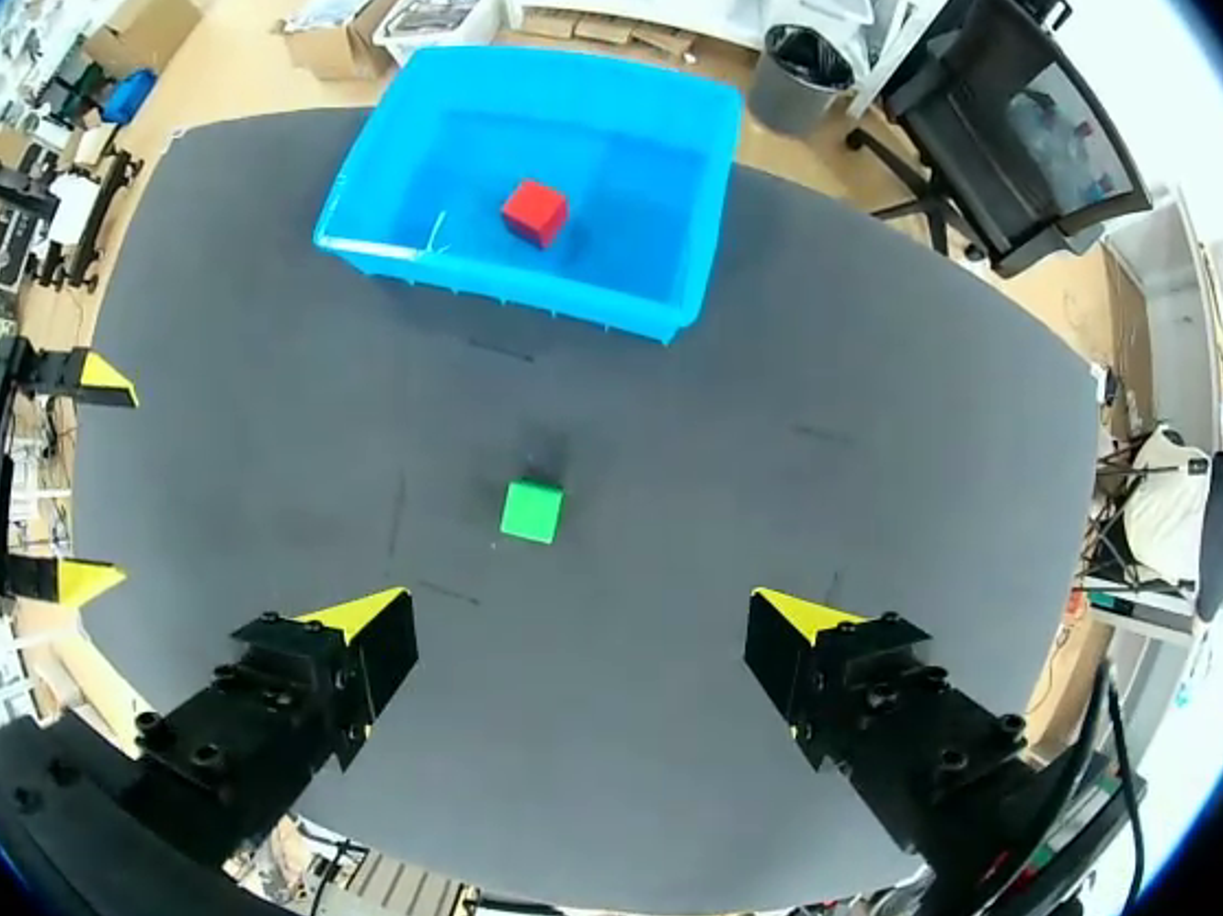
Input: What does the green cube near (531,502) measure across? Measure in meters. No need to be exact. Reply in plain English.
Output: The green cube near (531,502) is approximately 0.03 meters in width.
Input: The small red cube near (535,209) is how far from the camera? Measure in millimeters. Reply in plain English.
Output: In camera coordinates, the small red cube near (535,209) has a depth of 253 millimeters.
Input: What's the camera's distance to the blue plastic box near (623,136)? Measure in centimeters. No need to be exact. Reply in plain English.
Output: Along the camera's viewing axis, the blue plastic box near (623,136) is 29 centimeters out.
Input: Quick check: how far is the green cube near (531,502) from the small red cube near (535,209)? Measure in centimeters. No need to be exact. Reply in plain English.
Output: The Euclidean distance from the green cube near (531,502) to the small red cube near (535,209) measures 17 centimeters.
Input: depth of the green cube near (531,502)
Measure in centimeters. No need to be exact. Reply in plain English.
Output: In this image, the depth of the green cube near (531,502) is roughly 25 centimeters.
